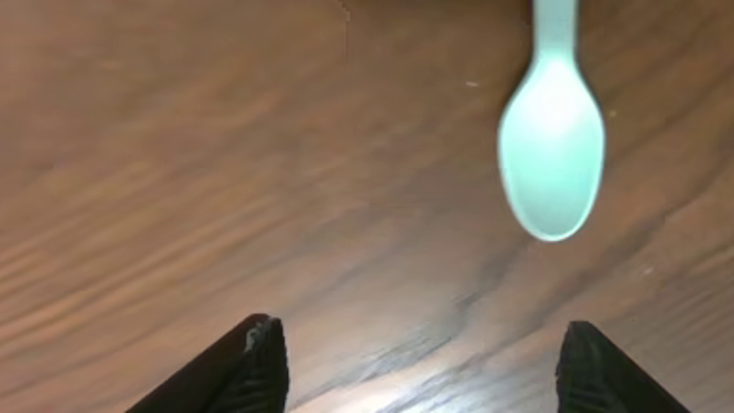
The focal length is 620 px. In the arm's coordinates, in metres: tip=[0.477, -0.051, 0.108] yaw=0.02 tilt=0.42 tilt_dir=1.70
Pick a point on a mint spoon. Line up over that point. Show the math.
Mint spoon: at (549, 136)
Spot straight below the gripper: (432, 240)
Offset right in the picture ≈ 0.037 m
Offset up in the picture ≈ 0.035 m
Picture right, in the arm's axes = (cos(yaw), sin(yaw)) = (cos(0.02), sin(0.02)) = (1.000, 0.020)
Picture up, in the arm's axes = (-sin(yaw), cos(yaw)) = (-0.020, 1.000)
Move = offset right × picture right + offset up × picture up = 0.037 × (1.000, 0.020) + 0.035 × (-0.020, 1.000) = (0.036, 0.036) m
Target = tip + move = (0.477, -0.051) + (0.036, 0.036) = (0.513, -0.015) m
Distance to move = √(0.036² + 0.036²) = 0.051 m
Lined up before the move (within 0.02 m)? 0.051 ≥ 0.02, so no
